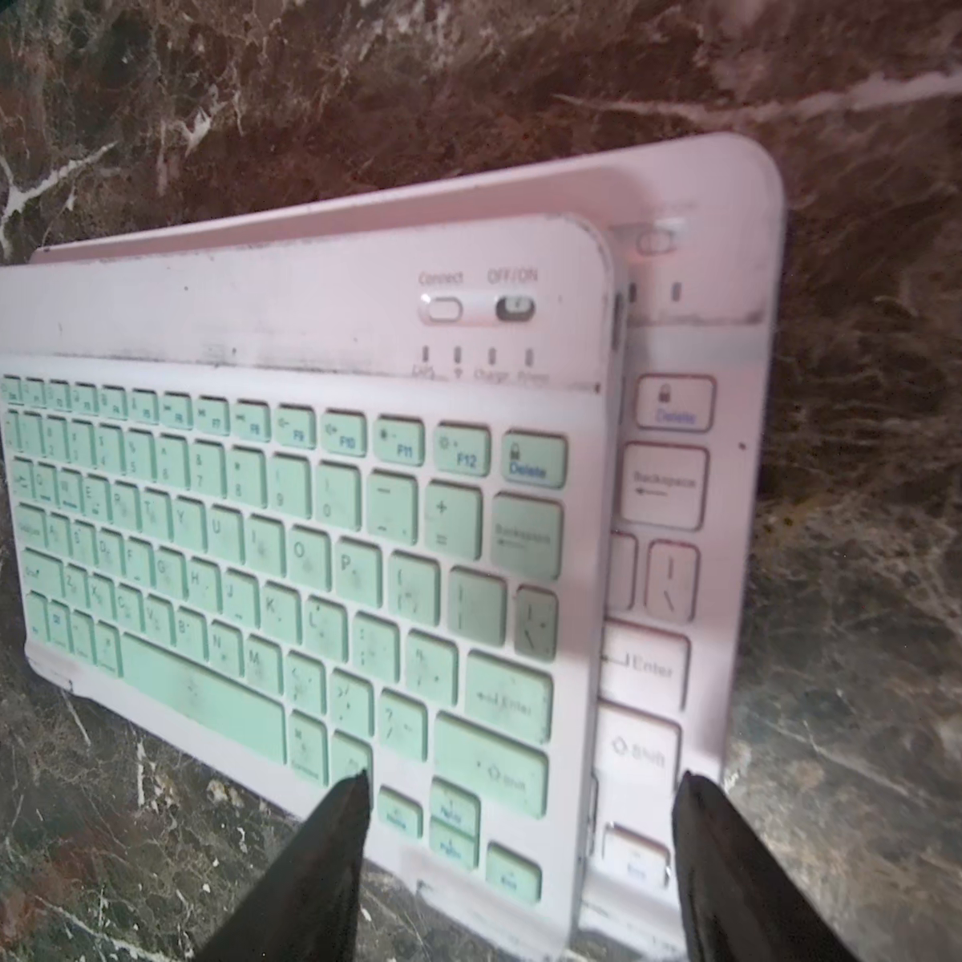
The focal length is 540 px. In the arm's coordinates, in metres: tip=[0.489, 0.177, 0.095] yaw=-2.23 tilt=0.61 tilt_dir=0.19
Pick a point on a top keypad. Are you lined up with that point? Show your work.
Top keypad: pixel (289, 535)
Going straight down, the gripper lands at: (565, 747)
Gap right in the picture ≈ -0.072 m
Gap up in the picture ≈ 0.038 m
Picture right, in the arm's axes = (cos(yaw), sin(yaw)) = (cos(-2.23), sin(-2.23)) = (-0.612, -0.790)
Picture up, in the arm's axes = (-sin(yaw), cos(yaw)) = (0.790, -0.612)
Move = gap right × picture right + gap up × picture up = -0.072 × (-0.612, -0.790) + 0.038 × (0.790, -0.612) = (0.074, 0.034) m
Target = tip + move = (0.489, 0.177) + (0.074, 0.034) = (0.563, 0.211) m
Distance to move = √(0.074² + 0.034²) = 0.081 m
Lined up (within 0.02 m)? 0.081 ≥ 0.02, so no
